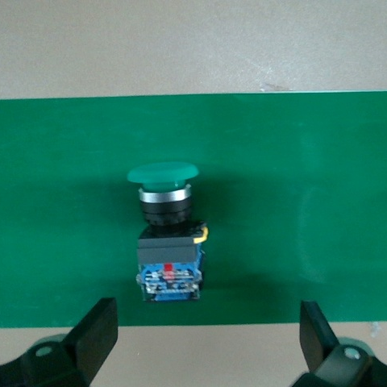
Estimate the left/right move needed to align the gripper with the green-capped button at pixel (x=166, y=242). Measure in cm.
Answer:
Left 2.4cm.
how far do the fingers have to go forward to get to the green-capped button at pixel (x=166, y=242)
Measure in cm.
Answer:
0.6cm.
